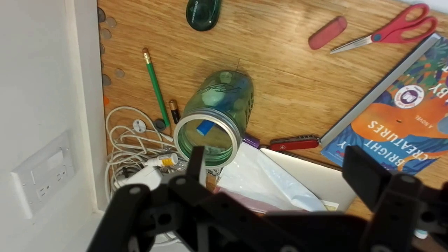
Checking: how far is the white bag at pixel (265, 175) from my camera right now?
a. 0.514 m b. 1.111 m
a. 0.514 m
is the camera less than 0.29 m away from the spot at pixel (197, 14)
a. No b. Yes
a. No
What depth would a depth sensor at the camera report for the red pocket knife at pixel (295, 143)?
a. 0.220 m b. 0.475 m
b. 0.475 m
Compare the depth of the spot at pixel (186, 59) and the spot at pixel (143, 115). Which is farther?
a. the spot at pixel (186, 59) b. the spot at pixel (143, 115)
b. the spot at pixel (143, 115)
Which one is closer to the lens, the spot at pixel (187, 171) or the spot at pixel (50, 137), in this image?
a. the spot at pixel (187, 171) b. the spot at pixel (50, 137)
a. the spot at pixel (187, 171)
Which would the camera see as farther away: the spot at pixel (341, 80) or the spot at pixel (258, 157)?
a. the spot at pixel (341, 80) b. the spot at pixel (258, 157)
b. the spot at pixel (258, 157)
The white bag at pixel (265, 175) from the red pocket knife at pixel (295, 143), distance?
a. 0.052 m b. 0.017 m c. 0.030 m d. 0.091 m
d. 0.091 m
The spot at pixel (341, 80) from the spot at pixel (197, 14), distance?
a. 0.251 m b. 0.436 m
a. 0.251 m
